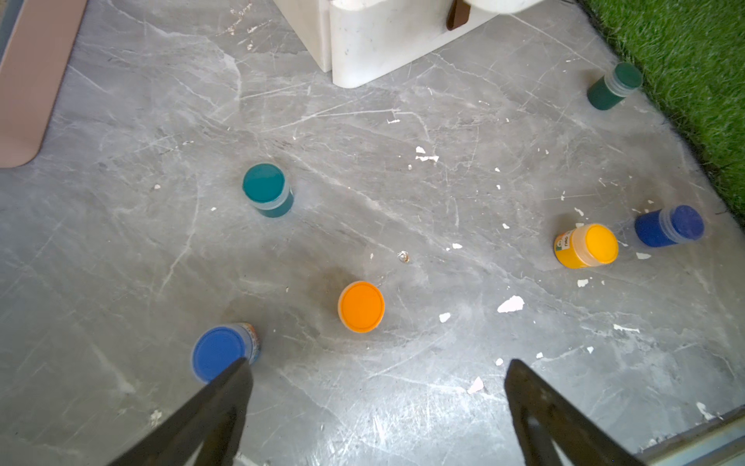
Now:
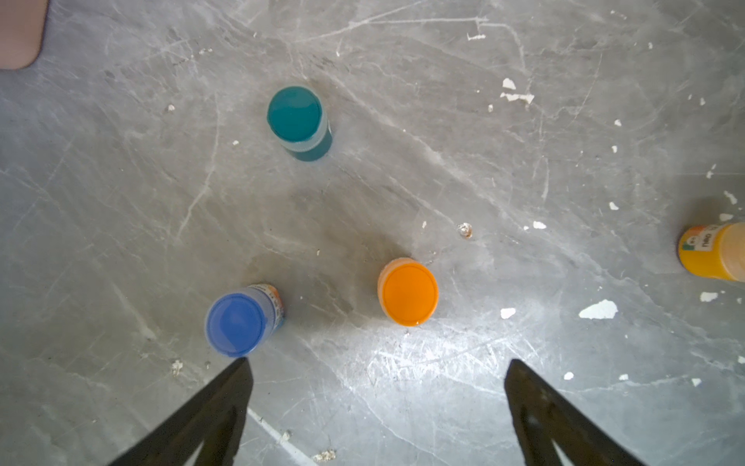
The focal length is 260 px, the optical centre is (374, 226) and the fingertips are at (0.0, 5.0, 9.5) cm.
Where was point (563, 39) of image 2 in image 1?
[451, 119]
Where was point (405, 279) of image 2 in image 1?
[358, 295]
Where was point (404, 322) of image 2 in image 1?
[359, 330]
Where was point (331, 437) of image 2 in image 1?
[308, 458]
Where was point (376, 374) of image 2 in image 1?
[344, 389]
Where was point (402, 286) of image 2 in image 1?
[356, 301]
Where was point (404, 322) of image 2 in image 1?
[360, 329]
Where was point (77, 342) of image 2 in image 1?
[49, 410]
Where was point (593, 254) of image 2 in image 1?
[498, 262]
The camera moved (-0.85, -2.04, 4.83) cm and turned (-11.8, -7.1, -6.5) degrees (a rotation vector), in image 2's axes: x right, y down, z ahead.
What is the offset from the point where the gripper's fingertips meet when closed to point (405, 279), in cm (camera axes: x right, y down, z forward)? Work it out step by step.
Same point in image 1: (358, 295)
Lens distortion: small
With the camera's turn undone = (358, 295) rotated by (11.8, 7.1, 6.5) degrees = (386, 240)
Disparity in y = 240 - 279 = -39 px
Pixels from centre = 240 - 226 = 14 px
Depth = (focal length * move down - pixels from centre * move ahead) / disparity = (260 * (-2.04) - 14 * 4.83) / (-39) = (-530.4 - 67.62) / (-39) = -598.02 / (-39) = 15.3 cm
Right of the camera ~ 1.8 cm
Down from the camera ~ 2.9 cm
From the fingertips = (right, down, depth) - fingertips = (1.8, 2.9, 15.3) - (0.0, 5.0, 9.5) = (1.8, -2.1, 5.8) cm
Between the fingers? no
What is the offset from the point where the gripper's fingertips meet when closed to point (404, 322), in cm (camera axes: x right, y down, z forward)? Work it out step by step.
Same point in image 1: (359, 330)
Lens distortion: small
With the camera's turn undone = (359, 330) rotated by (11.8, 7.1, 6.5) degrees = (383, 271)
Disparity in y = 271 - 322 = -51 px
Pixels from centre = 271 - 226 = 45 px
Depth = (focal length * move down - pixels from centre * move ahead) / disparity = (260 * (-2.04) - 45 * 4.83) / (-51) = (-530.4 - 217.35) / (-51) = -747.75 / (-51) = 14.7 cm
Right of the camera ~ 1.6 cm
Down from the camera ~ 5.1 cm
From the fingertips = (right, down, depth) - fingertips = (1.6, 5.1, 14.7) - (0.0, 5.0, 9.5) = (1.6, 0.1, 5.2) cm
Between the fingers? no
